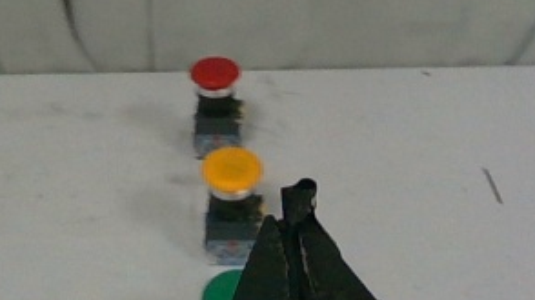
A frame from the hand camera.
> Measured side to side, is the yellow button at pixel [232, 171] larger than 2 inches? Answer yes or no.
No
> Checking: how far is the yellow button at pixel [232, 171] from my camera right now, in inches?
17.5 inches
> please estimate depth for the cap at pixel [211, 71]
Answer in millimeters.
542 millimeters
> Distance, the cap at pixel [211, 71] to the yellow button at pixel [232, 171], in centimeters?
11.5 centimeters
